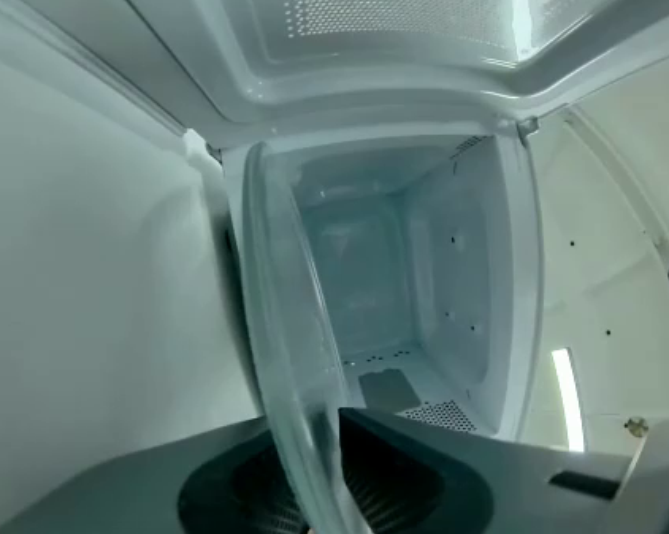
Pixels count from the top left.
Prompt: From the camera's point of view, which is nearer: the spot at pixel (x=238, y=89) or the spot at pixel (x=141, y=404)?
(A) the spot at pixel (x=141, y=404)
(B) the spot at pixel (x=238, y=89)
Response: A

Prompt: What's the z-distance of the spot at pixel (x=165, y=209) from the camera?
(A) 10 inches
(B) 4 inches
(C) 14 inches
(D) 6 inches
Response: B

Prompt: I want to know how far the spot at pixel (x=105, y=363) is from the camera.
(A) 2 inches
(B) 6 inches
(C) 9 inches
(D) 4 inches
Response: A

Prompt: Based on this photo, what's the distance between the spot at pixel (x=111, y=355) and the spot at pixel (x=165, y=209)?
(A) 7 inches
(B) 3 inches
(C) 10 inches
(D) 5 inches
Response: B

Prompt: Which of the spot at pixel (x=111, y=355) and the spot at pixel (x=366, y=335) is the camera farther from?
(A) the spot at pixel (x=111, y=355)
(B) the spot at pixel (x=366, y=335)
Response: B

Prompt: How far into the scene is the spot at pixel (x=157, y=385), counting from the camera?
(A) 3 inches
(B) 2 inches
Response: A

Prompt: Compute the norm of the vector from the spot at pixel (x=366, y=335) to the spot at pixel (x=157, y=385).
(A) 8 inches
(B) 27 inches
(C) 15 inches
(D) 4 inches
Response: C

